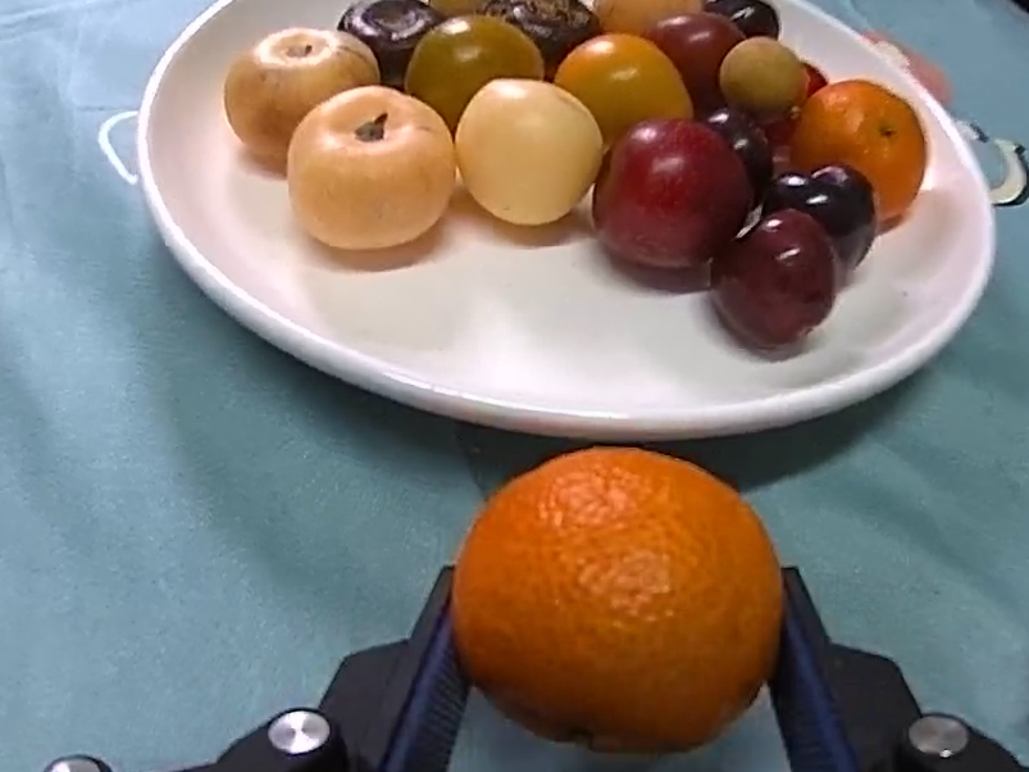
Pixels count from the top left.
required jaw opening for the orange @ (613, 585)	0.044 meters
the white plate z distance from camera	0.184 meters
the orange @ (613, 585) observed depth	0.091 meters
